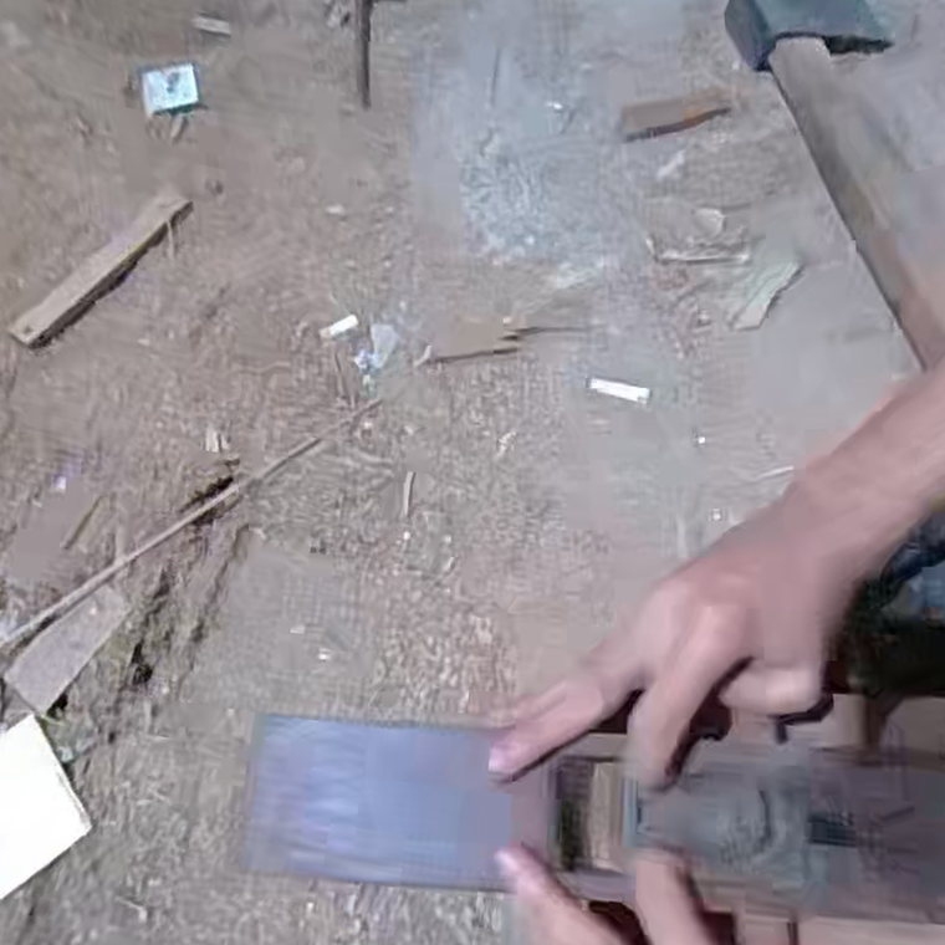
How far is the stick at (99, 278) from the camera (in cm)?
61.0
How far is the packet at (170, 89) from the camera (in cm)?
66.5
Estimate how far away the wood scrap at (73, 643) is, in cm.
51.4
